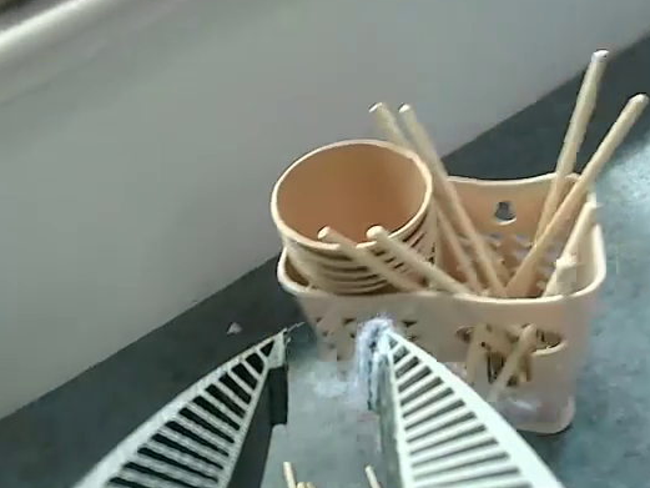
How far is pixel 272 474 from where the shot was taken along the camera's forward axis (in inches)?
14.74

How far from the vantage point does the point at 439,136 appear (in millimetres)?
510

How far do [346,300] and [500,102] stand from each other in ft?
1.106

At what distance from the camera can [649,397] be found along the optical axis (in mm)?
349

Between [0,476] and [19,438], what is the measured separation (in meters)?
0.030

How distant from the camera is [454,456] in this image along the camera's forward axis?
0.088 meters

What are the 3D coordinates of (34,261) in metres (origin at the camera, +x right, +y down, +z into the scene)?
(-0.199, 0.012, 0.385)

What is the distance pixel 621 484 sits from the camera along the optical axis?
1.059ft

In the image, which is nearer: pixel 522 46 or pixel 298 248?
pixel 298 248

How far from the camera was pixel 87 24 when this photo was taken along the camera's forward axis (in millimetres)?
294

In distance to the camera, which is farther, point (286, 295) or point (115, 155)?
point (286, 295)

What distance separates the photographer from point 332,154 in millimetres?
280

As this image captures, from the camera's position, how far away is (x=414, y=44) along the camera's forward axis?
0.434 m

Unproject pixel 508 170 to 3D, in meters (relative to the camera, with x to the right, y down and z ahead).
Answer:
(0.160, -0.064, 0.498)

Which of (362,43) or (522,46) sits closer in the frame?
(362,43)

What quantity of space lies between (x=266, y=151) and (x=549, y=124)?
0.270 m

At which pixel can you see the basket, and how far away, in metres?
(542, 338), 0.275 metres

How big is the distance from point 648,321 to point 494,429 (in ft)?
1.129
